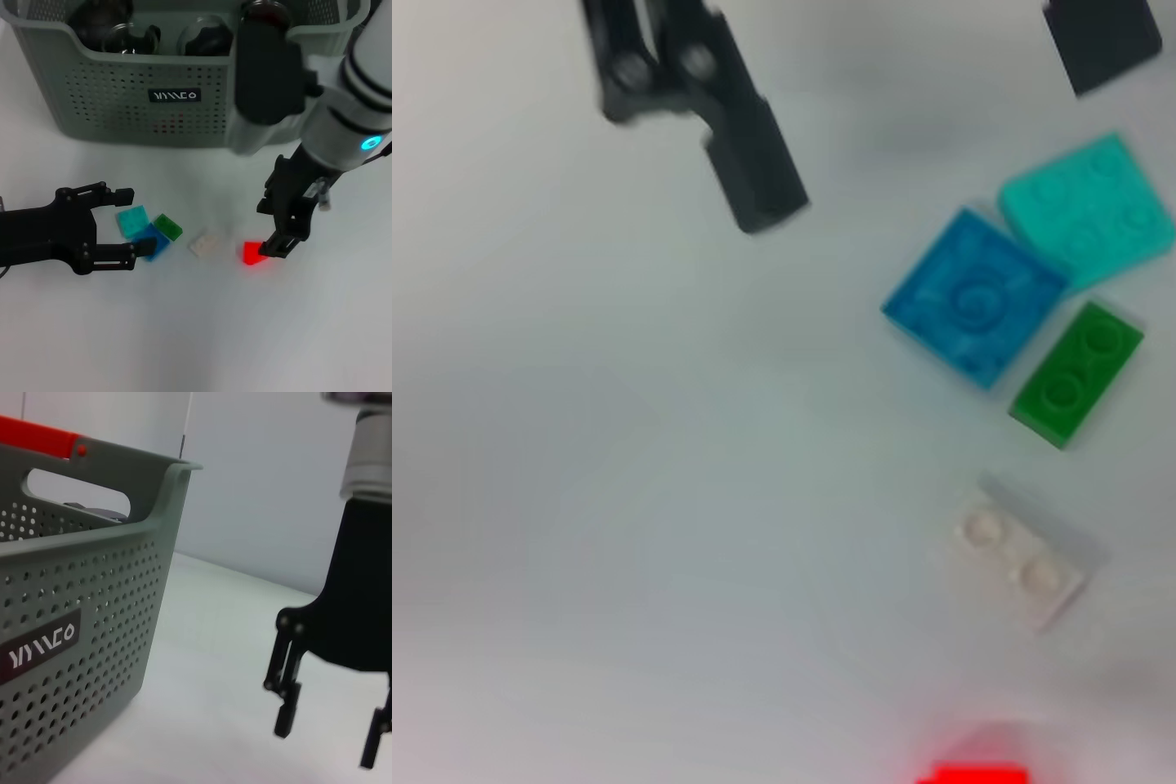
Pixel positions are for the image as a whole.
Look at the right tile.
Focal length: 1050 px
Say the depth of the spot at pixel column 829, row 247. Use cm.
26.6
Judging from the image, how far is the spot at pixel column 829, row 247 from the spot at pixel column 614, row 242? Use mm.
56
